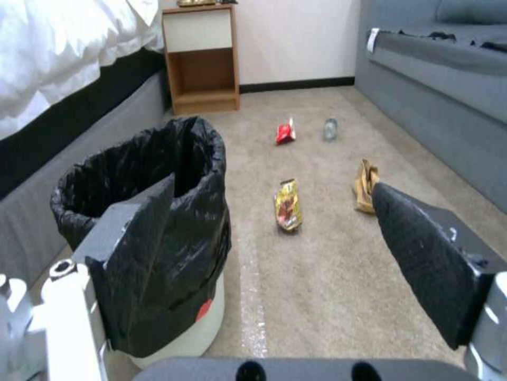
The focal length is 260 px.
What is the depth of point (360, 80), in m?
1.67
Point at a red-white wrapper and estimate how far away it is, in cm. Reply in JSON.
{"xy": [284, 132], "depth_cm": 115.5}
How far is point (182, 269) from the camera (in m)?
0.34
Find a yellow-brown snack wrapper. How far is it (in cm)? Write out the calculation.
Position in the image: (287, 206)
Opposite edges: (275, 208), (299, 204)
Apparent span = √((299 − 275)² + (208 − 204)²) = 24 px
Actual span ≈ 7.3 cm
Depth = focal length × actual span / apparent span = 260 × 7.3 / 24 = 79.1 cm
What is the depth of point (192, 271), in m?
0.35
